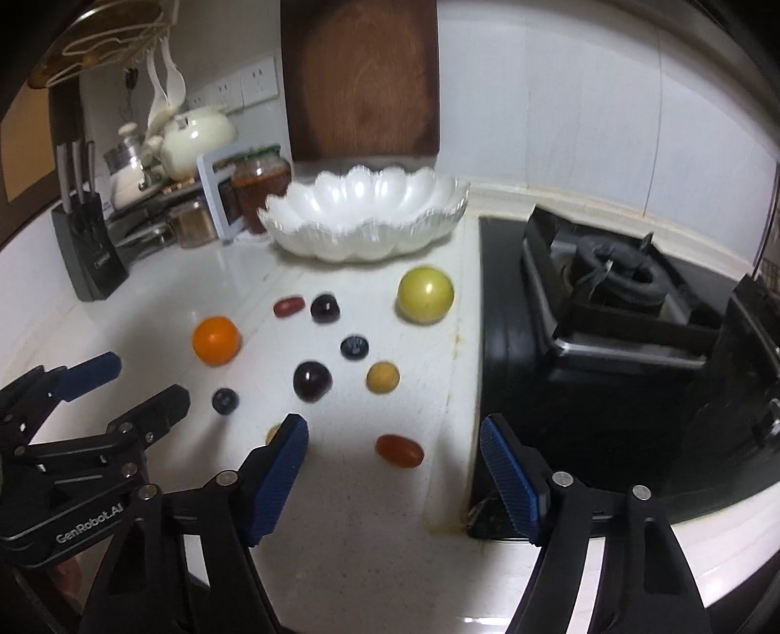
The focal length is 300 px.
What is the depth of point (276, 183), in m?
0.400
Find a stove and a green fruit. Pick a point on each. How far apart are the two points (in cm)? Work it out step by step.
Stove: pixel (629, 362), depth ≈ 20.1 cm
Green fruit: pixel (426, 293), depth ≈ 23.7 cm
Offset in the image plane ≈ 18.7 cm
Depth offset = 23.7 - 20.1 = 3.6 cm
Straight-line distance = √(offset in the image plane² + depth offset²) = √(18.7² + 3.6²) = 19.0 cm
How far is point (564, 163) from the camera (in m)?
0.388
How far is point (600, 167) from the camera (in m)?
0.368
